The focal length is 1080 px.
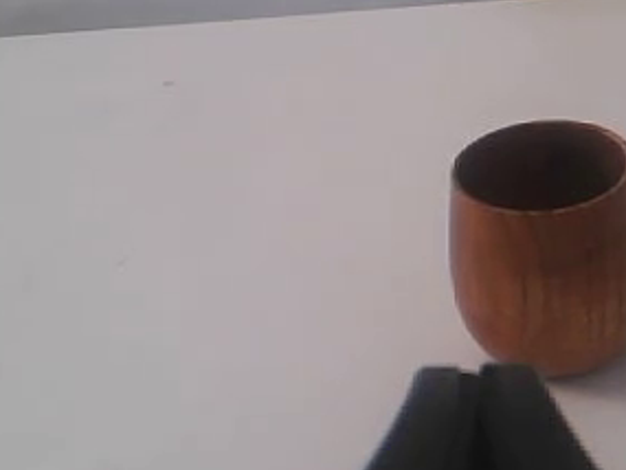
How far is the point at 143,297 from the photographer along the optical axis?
1.628 ft

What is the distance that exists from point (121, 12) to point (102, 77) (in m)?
0.10

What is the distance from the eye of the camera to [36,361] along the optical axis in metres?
0.47

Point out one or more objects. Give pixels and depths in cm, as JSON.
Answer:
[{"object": "wooden cup", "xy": [550, 242], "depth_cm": 35.3}]

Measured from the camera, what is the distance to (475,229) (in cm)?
36.8

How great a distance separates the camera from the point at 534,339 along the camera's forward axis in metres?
0.37

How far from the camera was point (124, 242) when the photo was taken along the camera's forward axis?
0.54m

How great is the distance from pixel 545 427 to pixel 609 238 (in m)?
0.27

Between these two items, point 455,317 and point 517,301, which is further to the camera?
point 455,317

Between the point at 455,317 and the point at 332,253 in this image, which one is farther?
the point at 332,253

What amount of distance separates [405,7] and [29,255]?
0.33 m

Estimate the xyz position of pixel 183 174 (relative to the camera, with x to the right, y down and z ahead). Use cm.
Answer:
(-6.8, -3.2, 58.4)

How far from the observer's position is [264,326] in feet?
1.51

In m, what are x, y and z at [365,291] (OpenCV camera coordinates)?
(0.023, 0.024, 0.466)

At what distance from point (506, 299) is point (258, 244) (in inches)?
6.73

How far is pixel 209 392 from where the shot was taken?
0.43m

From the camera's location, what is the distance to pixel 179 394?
0.44 meters

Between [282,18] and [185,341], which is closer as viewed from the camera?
[185,341]
